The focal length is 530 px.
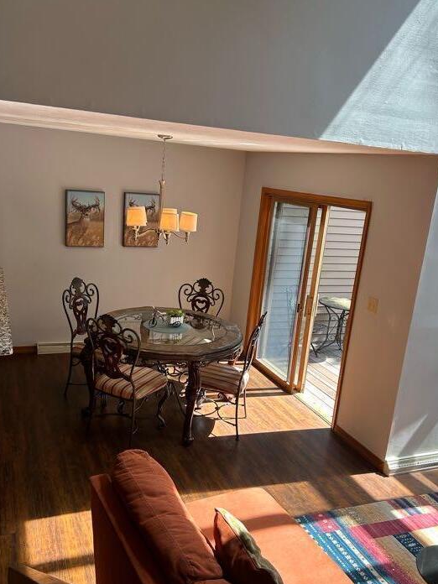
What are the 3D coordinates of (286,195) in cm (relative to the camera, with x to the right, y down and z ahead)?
(73, -105, 581)

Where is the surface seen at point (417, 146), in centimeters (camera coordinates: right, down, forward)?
(134, -99, 366)

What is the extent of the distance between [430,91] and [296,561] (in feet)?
9.81

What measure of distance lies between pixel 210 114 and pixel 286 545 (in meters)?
2.28

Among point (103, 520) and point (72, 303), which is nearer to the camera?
point (103, 520)

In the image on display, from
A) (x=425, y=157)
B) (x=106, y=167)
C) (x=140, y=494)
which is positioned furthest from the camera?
(x=106, y=167)

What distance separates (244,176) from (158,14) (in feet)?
13.3

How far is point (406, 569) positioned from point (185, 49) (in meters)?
3.28

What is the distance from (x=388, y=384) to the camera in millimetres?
4308

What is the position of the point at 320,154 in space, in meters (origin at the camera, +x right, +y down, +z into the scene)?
(0.98, -1.33, 5.21)

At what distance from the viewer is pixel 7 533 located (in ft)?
10.5

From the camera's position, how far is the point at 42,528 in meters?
3.27

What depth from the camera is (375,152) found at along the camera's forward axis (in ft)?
13.1

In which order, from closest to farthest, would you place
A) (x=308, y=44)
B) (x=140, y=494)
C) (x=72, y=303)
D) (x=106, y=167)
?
(x=140, y=494) → (x=308, y=44) → (x=72, y=303) → (x=106, y=167)

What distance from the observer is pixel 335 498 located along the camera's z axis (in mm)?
3901

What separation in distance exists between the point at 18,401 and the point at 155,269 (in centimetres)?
235

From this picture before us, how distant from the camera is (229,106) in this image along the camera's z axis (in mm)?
2974

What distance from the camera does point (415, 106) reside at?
3540mm

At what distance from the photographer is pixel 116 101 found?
2.73m

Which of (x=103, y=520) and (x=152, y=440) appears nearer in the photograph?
(x=103, y=520)

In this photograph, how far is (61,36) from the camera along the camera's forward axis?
2572mm

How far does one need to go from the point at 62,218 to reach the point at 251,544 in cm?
469
